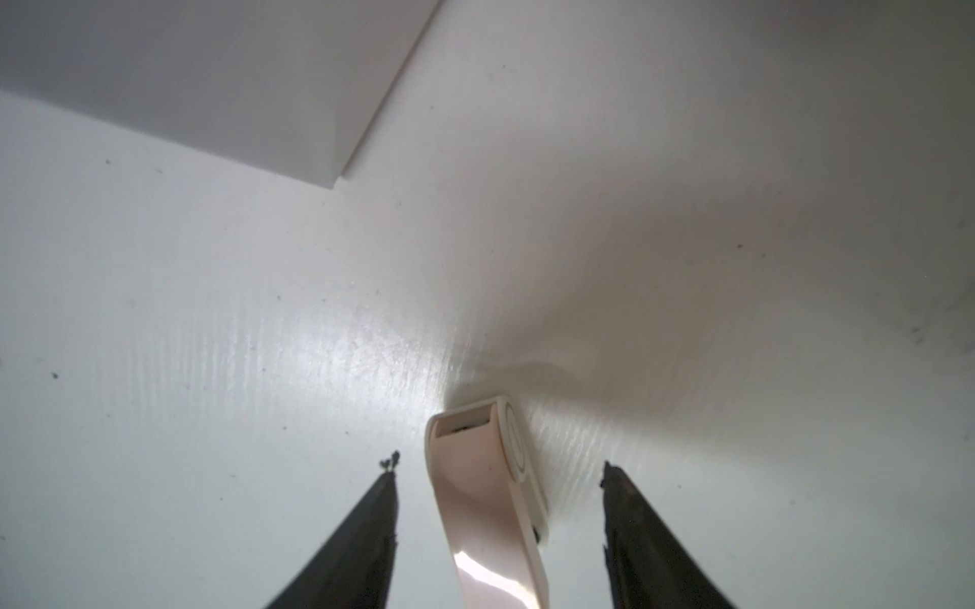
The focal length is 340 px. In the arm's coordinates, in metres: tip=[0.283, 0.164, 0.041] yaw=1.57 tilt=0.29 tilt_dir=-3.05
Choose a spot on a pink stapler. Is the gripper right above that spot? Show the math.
Pink stapler: pixel (475, 474)
Spot straight below the gripper: (497, 480)
Gap right in the picture ~ -0.006 m
Gap up in the picture ~ 0.001 m
Picture right, in the arm's axes = (cos(yaw), sin(yaw)) = (cos(1.57), sin(1.57)) = (0.001, 1.000)
Picture up, in the arm's axes = (-sin(yaw), cos(yaw)) = (-1.000, 0.001)
Move = gap right * picture right + gap up * picture up = -0.006 * (0.001, 1.000) + 0.001 * (-1.000, 0.001) = (-0.001, -0.006) m
Target = tip + move = (0.283, 0.164) + (-0.001, -0.006) = (0.282, 0.158) m
Length of the move = sqrt((-0.001)**2 + (-0.006)**2) = 0.006 m
Lined up (within 0.02 m)? 0.006 < 0.02, so yes
